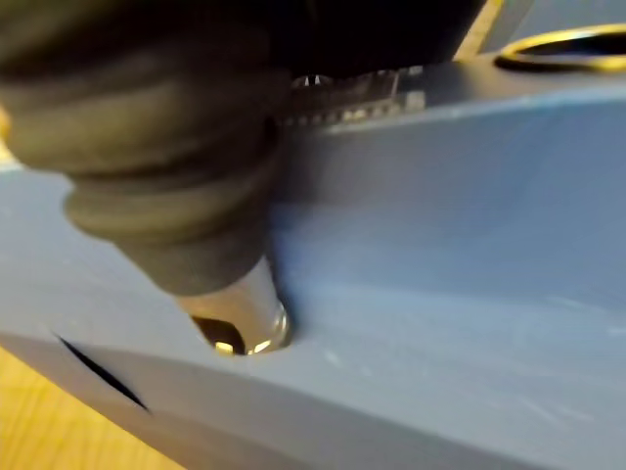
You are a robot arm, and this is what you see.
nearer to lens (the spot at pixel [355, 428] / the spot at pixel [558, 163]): the spot at pixel [558, 163]
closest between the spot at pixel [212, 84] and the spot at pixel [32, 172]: the spot at pixel [212, 84]
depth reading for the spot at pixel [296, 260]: 7 cm
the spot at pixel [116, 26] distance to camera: 4 cm
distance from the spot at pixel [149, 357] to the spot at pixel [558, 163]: 11 cm
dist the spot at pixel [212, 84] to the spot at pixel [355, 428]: 8 cm
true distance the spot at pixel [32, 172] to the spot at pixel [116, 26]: 6 cm
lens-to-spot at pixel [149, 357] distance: 9 cm
